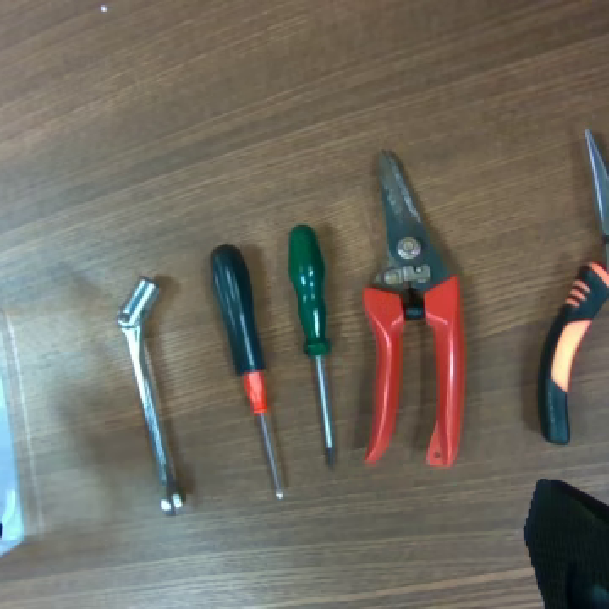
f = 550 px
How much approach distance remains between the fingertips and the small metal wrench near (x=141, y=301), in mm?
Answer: 235mm
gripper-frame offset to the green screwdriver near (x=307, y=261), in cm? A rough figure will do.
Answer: right: 2cm, then down: 4cm, then forward: 22cm
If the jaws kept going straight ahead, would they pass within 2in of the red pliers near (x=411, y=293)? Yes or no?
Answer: no
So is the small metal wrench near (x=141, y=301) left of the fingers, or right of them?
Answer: left
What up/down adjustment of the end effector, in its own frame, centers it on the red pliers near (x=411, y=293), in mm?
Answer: down: 48mm
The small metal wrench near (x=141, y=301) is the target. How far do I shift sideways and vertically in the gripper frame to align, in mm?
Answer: left: 76mm, then down: 68mm
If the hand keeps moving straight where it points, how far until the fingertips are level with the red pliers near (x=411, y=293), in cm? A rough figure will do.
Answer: 20cm
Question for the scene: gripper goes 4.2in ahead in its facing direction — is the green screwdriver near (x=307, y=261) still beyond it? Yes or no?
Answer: yes
